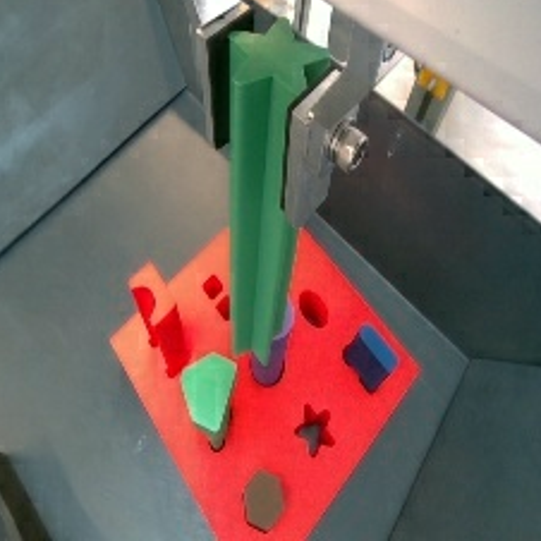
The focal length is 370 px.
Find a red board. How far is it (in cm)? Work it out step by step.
Pixel: (264, 422)
Edges: (170, 453), (391, 334)
Size in the image = sqrt((391 - 170)^2 + (453 - 334)^2) = 251 px
Physical size ≈ 24.2 cm
Distance = focal length * physical size / size in the image = 370 * 24.2 / 251 = 35.7 cm
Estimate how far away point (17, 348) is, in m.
0.43
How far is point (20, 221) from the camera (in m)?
0.48
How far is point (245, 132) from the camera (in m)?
0.13
